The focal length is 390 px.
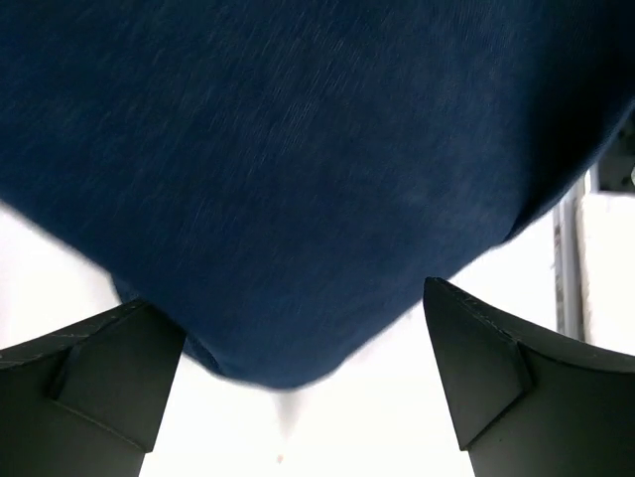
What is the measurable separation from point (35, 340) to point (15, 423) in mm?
28

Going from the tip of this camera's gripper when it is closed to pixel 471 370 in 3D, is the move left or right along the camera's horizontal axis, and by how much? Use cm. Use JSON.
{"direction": "right", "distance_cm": 4.7}

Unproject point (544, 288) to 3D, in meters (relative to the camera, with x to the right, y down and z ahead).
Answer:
(0.175, 0.035, 0.300)

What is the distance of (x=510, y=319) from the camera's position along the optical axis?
9.8 cm

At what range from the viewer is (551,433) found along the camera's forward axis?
68 millimetres

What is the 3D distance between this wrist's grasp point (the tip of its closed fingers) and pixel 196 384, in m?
0.19

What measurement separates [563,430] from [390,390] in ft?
0.78

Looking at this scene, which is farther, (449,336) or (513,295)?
(513,295)

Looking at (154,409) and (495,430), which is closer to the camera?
(495,430)

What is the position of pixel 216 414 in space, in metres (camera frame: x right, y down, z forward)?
(-0.077, 0.127, 0.287)

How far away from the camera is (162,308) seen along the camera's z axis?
0.12 metres

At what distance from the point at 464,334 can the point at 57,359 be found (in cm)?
9.8

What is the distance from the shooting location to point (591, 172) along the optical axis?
0.31 metres

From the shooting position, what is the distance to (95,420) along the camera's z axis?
0.289ft

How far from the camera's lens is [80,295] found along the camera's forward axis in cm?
30.2

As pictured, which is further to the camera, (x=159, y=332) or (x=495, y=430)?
(x=159, y=332)

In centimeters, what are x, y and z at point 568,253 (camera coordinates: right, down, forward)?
(19.6, 0.8, 30.5)

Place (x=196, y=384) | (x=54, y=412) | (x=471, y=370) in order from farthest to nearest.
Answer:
(x=196, y=384) → (x=471, y=370) → (x=54, y=412)

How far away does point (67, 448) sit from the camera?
0.259ft

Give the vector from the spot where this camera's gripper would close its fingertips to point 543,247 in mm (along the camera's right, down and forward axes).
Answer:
(182, -13, 156)

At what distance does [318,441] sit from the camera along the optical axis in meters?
0.28

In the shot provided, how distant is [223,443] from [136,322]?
217 mm

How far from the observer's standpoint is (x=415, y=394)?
0.947 feet

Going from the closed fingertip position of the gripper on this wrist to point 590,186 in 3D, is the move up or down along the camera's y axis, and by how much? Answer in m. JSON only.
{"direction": "up", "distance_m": 0.063}

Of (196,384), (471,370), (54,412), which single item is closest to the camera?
(54,412)

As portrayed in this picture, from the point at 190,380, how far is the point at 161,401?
0.18 m
